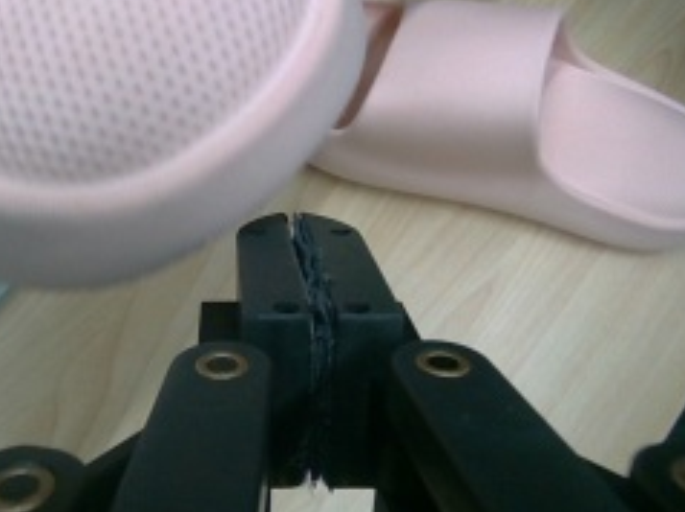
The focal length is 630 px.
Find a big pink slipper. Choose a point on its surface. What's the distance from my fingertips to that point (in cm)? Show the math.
Where the fingertips would meet: pixel (278, 261), depth ≈ 10.8 cm
Big pink slipper: pixel (490, 122), depth ≈ 28.0 cm
Ahead = object depth - fingertip depth = 28.0 - 10.8 = 17.2 cm
Right of the fingertips ≈ 10.3 cm
Down from the fingertips ≈ -7.0 cm
Total distance = √(ahead² + right² + down²) = √(17.2² + 10.3² + (-7.0)²) = 21.2 cm
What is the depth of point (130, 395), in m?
0.306
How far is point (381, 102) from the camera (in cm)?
29.0
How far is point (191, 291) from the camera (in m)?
0.319
